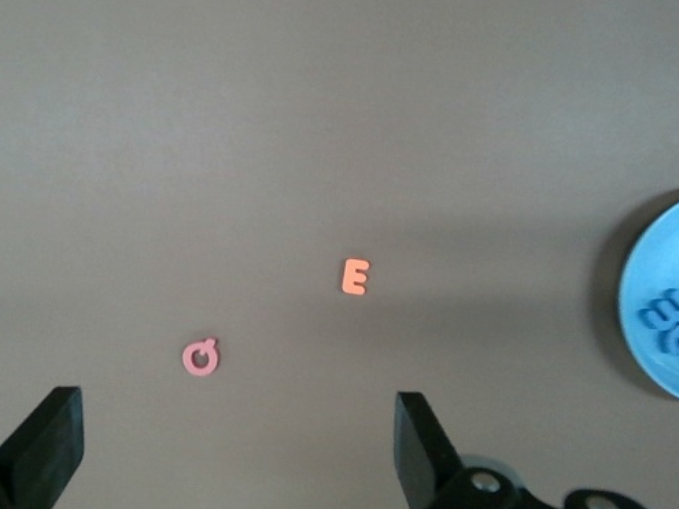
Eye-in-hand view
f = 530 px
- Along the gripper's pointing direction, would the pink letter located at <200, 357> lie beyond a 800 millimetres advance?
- No.
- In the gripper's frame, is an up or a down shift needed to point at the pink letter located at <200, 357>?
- Down.
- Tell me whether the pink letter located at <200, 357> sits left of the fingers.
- Yes.
